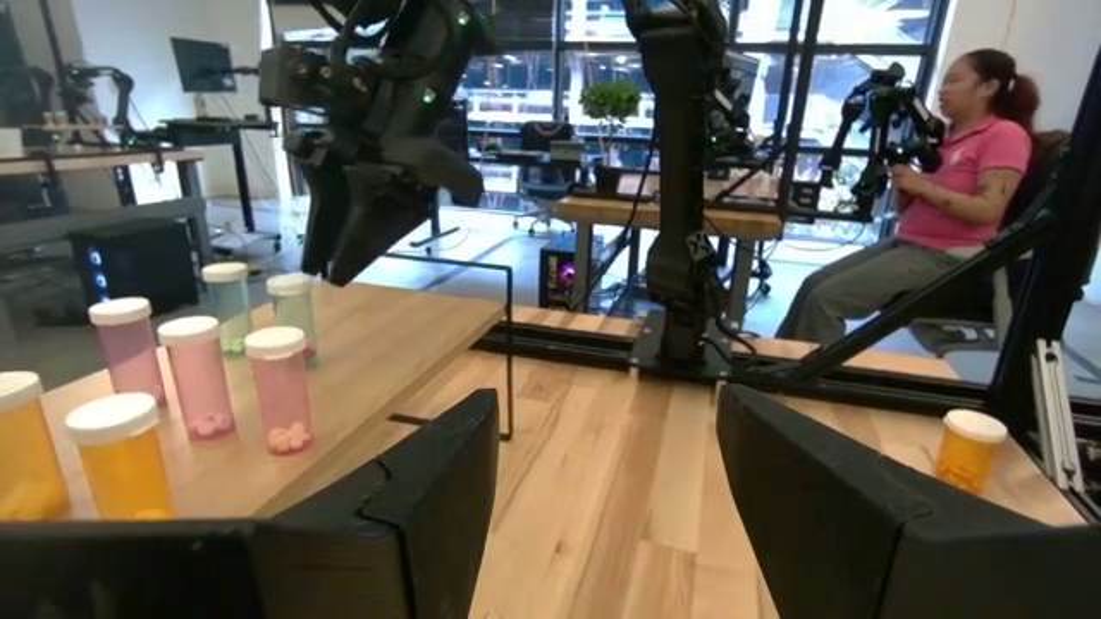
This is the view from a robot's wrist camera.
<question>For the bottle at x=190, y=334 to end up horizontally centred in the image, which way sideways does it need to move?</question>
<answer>Right</answer>
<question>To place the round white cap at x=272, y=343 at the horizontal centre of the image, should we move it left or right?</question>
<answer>Right</answer>
